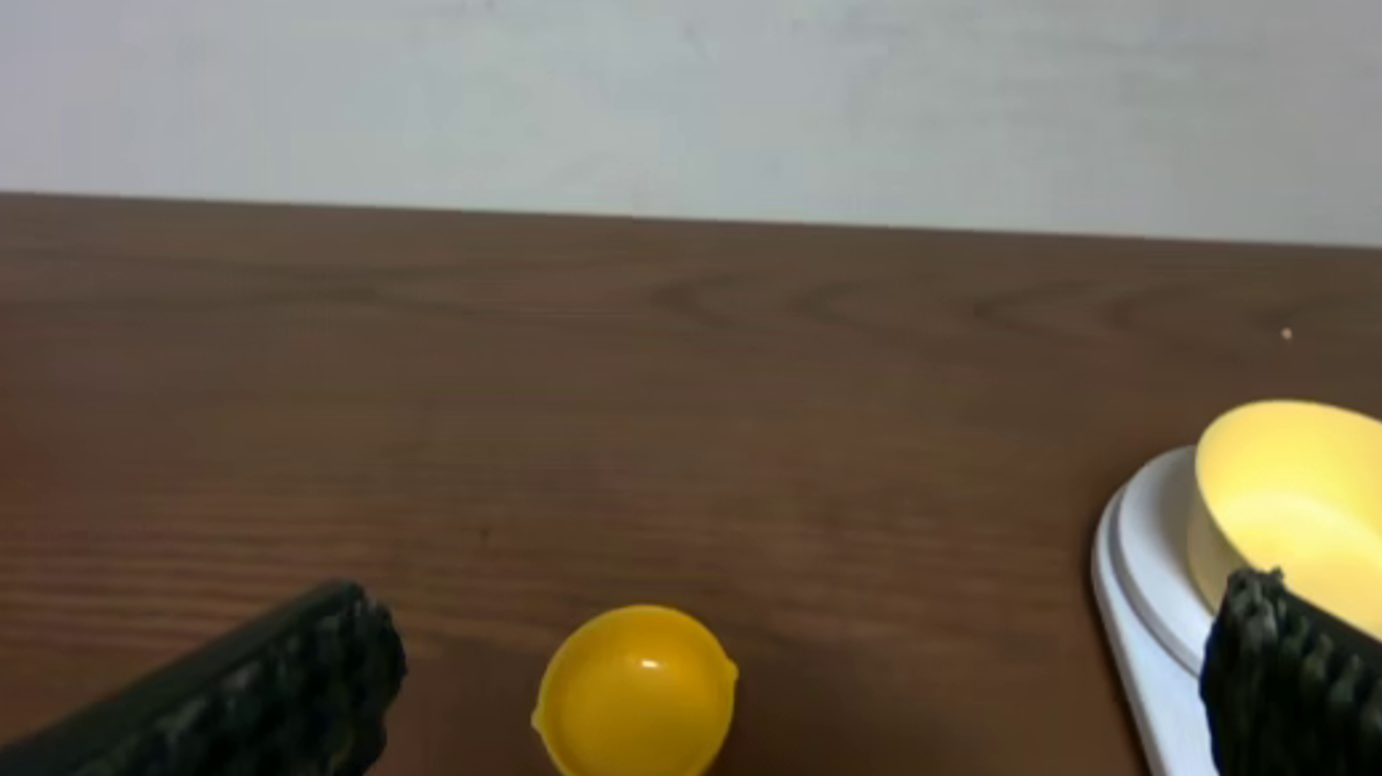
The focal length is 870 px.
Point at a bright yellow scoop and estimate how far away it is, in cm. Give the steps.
Location: (633, 702)
Endpoints: (550, 663), (719, 748)
Apparent span = sqrt((719 - 550)^2 + (748 - 663)^2) = 189 px
True span ≈ 6.5 cm
Distance from the camera = focal length * true span / apparent span = 870 * 6.5 / 189 = 29.9 cm
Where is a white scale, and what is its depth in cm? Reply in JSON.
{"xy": [1156, 612], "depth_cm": 33.0}
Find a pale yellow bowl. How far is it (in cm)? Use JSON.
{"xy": [1340, 502], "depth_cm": 36.2}
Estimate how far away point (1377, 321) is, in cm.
57.4
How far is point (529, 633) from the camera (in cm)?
34.3
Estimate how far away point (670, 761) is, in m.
0.300
